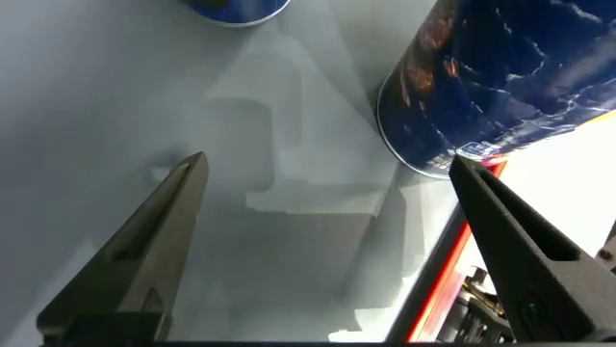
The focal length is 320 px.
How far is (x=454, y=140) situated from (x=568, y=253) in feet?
0.171

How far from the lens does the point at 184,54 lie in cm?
16.5

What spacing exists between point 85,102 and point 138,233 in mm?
112

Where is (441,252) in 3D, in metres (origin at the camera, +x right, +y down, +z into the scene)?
(0.066, 0.036, 0.152)

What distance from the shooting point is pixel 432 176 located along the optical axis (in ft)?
0.513

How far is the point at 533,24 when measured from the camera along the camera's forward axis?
0.070 metres

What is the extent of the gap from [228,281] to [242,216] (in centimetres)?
3.0

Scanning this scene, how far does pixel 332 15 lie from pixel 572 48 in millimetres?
124

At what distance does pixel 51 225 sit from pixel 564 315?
19.2 centimetres

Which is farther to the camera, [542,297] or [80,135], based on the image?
[80,135]

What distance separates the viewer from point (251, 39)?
6.57 inches

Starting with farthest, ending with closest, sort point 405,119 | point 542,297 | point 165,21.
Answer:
point 165,21 > point 405,119 > point 542,297

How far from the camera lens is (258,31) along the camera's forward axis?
168 mm

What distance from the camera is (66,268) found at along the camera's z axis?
0.141 metres

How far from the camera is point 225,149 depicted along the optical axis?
15.6 cm

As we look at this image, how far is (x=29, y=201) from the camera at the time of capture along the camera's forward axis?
5.80 inches

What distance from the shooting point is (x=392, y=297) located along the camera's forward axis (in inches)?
5.71

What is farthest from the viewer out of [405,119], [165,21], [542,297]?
[165,21]

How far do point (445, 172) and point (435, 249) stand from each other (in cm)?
3.8

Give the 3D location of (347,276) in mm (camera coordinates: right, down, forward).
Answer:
(20, 46, 145)

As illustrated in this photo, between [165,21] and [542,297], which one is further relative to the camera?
[165,21]

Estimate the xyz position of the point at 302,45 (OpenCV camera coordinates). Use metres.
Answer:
(-0.001, -0.070, 0.166)
